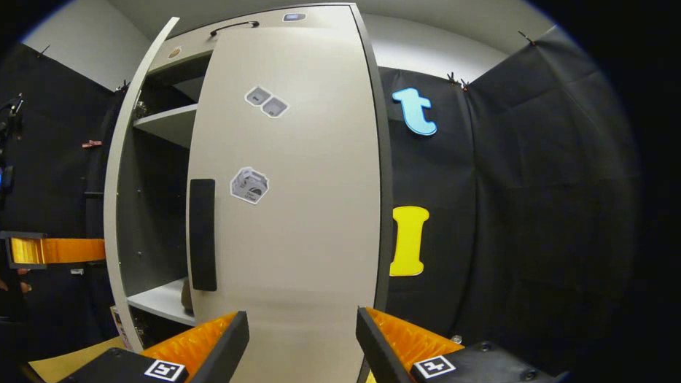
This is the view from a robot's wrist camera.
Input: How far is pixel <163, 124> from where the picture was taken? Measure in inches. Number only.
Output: 15.8
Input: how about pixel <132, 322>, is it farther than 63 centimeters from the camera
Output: no
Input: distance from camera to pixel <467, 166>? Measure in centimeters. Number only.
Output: 99.1
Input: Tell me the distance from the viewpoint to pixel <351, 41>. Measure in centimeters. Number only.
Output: 32.0
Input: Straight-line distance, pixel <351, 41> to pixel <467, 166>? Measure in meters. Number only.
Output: 0.894
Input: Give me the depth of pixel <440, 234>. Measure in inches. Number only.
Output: 36.2
